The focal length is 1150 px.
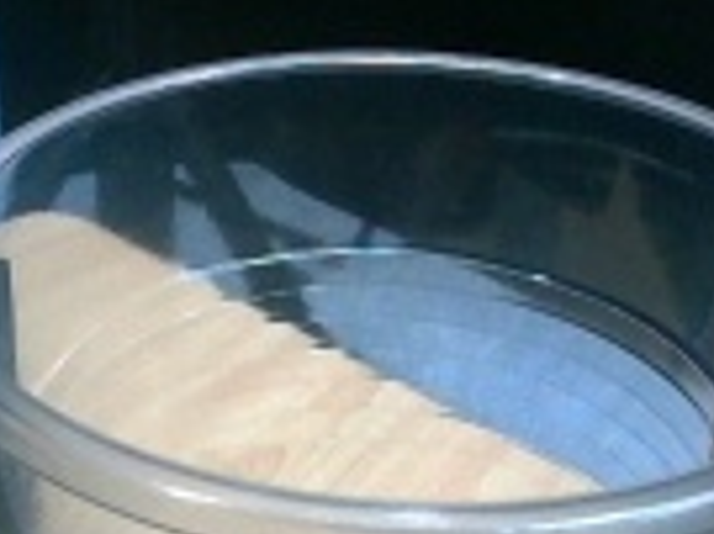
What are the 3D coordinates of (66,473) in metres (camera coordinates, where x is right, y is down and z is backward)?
(-0.017, 0.012, -0.066)

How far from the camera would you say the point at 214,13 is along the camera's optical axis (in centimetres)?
146.1

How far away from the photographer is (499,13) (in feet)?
4.12

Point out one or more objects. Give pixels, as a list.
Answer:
- clear plastic cup (409, 473)

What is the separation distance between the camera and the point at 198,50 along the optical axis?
1.47m

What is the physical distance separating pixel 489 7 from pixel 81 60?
20.11 inches

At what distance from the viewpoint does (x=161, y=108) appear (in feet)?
0.39

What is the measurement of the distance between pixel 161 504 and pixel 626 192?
71mm

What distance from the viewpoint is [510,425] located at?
5.48 inches

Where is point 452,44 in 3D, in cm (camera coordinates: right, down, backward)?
(10.4, -24.8, -131.2)

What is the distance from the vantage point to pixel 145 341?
0.13m

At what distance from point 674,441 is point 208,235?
0.181 ft

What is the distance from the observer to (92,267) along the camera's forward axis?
114 mm

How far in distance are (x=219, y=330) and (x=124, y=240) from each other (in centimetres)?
2.2

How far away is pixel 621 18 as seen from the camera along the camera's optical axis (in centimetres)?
116.3
